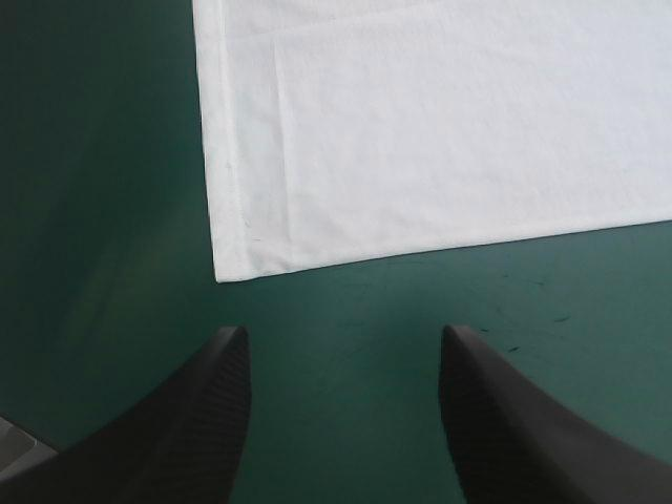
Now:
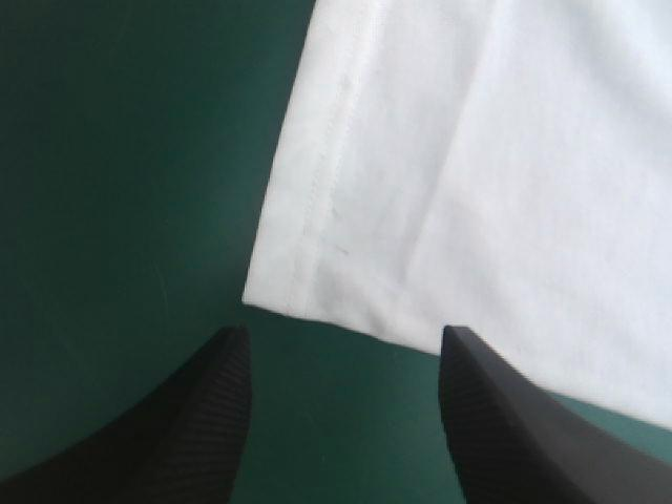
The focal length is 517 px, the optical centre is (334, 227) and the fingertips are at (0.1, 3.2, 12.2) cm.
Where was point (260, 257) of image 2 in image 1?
[218, 258]
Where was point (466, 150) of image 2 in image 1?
[293, 170]
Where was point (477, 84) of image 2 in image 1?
[286, 141]
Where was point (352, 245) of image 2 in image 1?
[260, 235]
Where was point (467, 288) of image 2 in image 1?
[320, 229]
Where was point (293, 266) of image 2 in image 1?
[236, 256]
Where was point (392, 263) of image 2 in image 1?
[281, 234]
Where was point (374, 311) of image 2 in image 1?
[282, 260]
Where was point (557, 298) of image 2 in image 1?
[361, 214]
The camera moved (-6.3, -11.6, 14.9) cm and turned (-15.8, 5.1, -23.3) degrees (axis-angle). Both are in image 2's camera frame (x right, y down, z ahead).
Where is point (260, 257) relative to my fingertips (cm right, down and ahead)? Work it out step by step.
Match in image 1: (218, 258)
Lens distortion: small
With the camera's turn undone = (218, 258) rotated by (15.8, -5.1, 23.3) degrees = (191, 55)
Parallax in y = 55 - 257 = -202 px
Pixels from centre = 55 - 227 = -172 px
Depth = (focal length * move down - pixels from centre * move ahead) / parallax = (517 * (-11.6) - (-172) * 14.9) / (-202) = (-5997.2 - (-2562.8)) / (-202) = -3434.4 / (-202) = 17.0 cm
Right of the camera = (x - centre x) * depth / focal length = (260 - 334) * 17.0 / 517 = -2.4 cm
Down from the camera = (y - centre y) * depth / focal length = (257 - 227) * 17.0 / 517 = 1.0 cm
Offset = (right, down, depth) - fingertips = (-2.4, 1.0, 17.0) - (0.1, 3.2, 12.2) = (-2.5, -2.2, 4.8) cm
Is that point where the fingertips would close? no
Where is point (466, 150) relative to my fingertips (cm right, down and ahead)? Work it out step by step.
Match in image 1: (293, 170)
Lens distortion: small
With the camera's turn undone = (293, 170) rotated by (15.8, -5.1, 23.3) degrees = (301, -3)
Parallax in x = 301 - 466 = -165 px
Pixels from centre = 301 - 334 = -33 px
Depth = (focal length * move right - pixels from centre * move ahead) / parallax = (517 * (-6.3) - (-33) * 14.9) / (-165) = (-3257.1 - (-491.7)) / (-165) = -2765.4 / (-165) = 16.8 cm
Right of the camera = (x - centre x) * depth / focal length = (466 - 334) * 16.8 / 517 = 4.3 cm
Down from the camera = (y - centre y) * depth / focal length = (150 - 227) * 16.8 / 517 = -2.5 cm
Offset = (right, down, depth) - fingertips = (4.3, -2.5, 16.8) - (0.1, 3.2, 12.2) = (4.2, -5.7, 4.6) cm
Is that point where the fingertips would close? no
